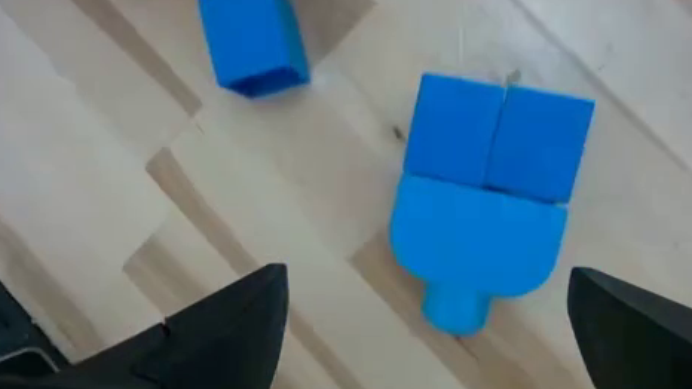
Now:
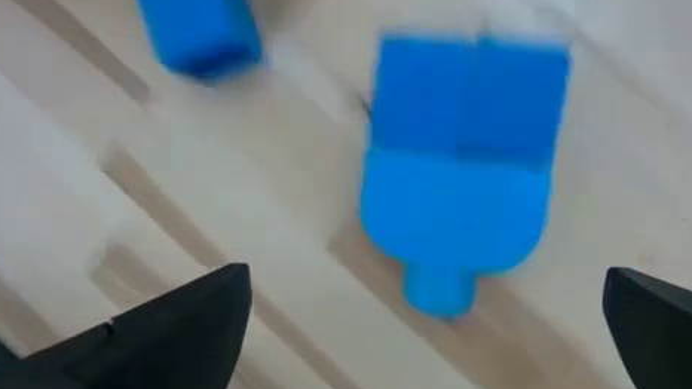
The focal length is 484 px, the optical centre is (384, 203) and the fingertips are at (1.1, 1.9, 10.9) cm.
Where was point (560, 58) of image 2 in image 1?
[583, 107]
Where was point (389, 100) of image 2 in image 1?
[425, 132]
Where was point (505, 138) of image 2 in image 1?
[527, 178]
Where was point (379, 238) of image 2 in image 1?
[405, 258]
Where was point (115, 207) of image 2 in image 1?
[156, 208]
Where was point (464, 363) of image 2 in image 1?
[469, 378]
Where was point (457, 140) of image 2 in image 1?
[483, 176]
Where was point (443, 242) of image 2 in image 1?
[463, 266]
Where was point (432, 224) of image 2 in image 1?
[455, 249]
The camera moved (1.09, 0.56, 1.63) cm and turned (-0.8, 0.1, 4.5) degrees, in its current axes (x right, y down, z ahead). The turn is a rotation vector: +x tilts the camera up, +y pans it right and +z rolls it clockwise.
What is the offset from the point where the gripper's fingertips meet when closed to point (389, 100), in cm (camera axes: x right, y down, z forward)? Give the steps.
Same point in image 1: (425, 132)
Lens distortion: small
With the camera's turn undone = (425, 132) rotated by (0.8, -0.1, -4.5) degrees = (418, 122)
Disparity in x = 418 - 389 = 29 px
Pixels from centre = 418 - 384 = 34 px
Depth = (focal length * move right - pixels from centre * move ahead) / disparity = (484 * 1.09 - 34 * 1.63) / 29 = (527.56 - 55.42) / 29 = 472.14 / 29 = 16.3 cm
Right of the camera = (x - centre x) * depth / focal length = (389 - 384) * 16.3 / 484 = 0.2 cm
Down from the camera = (y - centre y) * depth / focal length = (100 - 203) * 16.3 / 484 = -3.5 cm
Offset = (right, down, depth) - fingertips = (0.2, -3.5, 16.3) - (1.1, 1.9, 10.9) = (-0.9, -5.4, 5.4) cm
Is that point where the fingertips would close? no
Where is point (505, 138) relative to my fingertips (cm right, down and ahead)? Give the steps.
Same point in image 1: (527, 178)
Lens distortion: small
With the camera's turn undone = (527, 178) rotated by (0.8, -0.1, -4.5) degrees = (524, 160)
Disparity in y = 160 - 138 = 22 px
Pixels from centre = 160 - 203 = -43 px
Depth = (focal length * move down - pixels from centre * move ahead) / disparity = (484 * 0.56 - (-43) * 1.63) / 22 = (271.04 - (-70.09)) / 22 = 341.13 / 22 = 15.5 cm
Right of the camera = (x - centre x) * depth / focal length = (505 - 384) * 15.5 / 484 = 3.9 cm
Down from the camera = (y - centre y) * depth / focal length = (138 - 203) * 15.5 / 484 = -2.1 cm
Offset = (right, down, depth) - fingertips = (3.9, -2.1, 15.5) - (1.1, 1.9, 10.9) = (2.8, -4.0, 4.6) cm
Is that point where the fingertips would close? no
